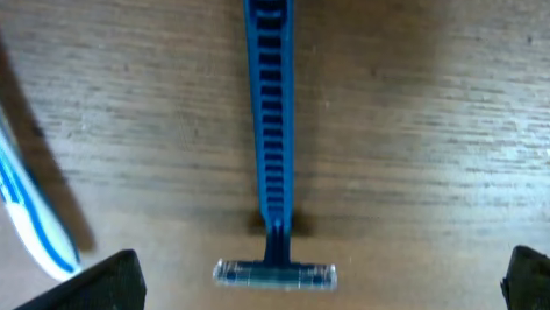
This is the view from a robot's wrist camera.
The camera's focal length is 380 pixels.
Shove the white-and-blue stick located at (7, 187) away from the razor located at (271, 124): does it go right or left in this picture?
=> left
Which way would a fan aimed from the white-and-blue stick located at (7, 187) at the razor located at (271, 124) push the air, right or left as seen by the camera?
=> right
